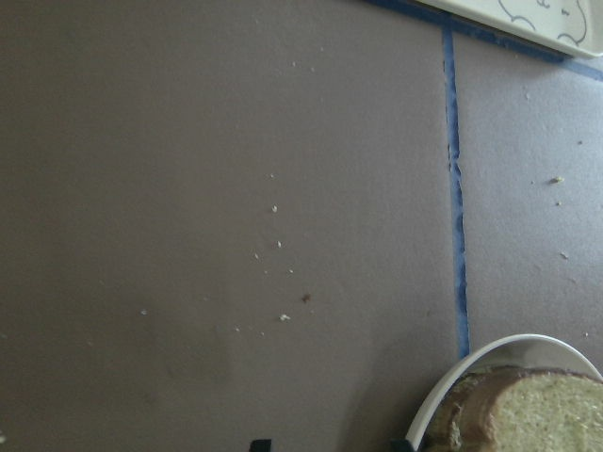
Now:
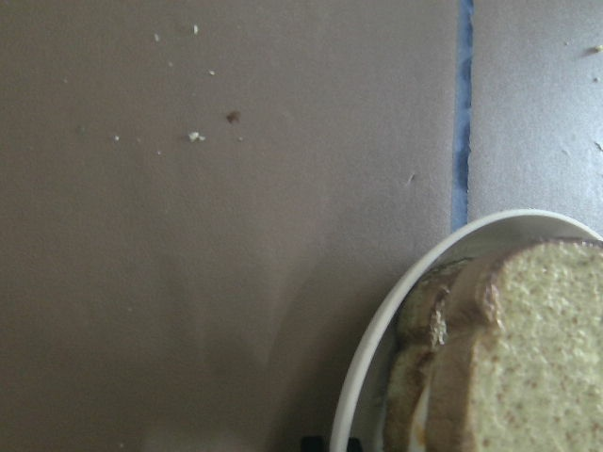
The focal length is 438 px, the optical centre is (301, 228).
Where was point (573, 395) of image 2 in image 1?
out of view
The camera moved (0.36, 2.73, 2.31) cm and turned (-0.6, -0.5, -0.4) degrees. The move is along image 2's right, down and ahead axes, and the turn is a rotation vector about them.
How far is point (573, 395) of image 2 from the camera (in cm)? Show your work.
Same point in image 1: out of view, so can't triangulate
Depth ≈ 13.4 cm
